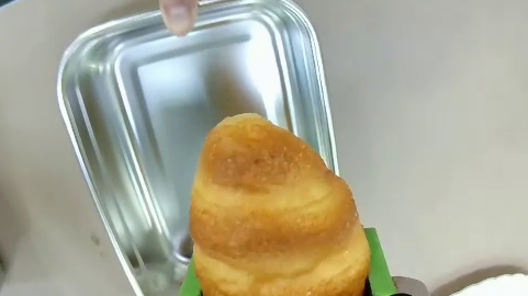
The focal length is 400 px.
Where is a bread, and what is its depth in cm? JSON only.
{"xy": [283, 254], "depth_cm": 9.9}
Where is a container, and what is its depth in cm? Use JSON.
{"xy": [144, 91], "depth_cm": 22.7}
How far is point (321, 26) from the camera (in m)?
0.227
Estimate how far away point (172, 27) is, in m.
0.162
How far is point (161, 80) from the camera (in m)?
0.225
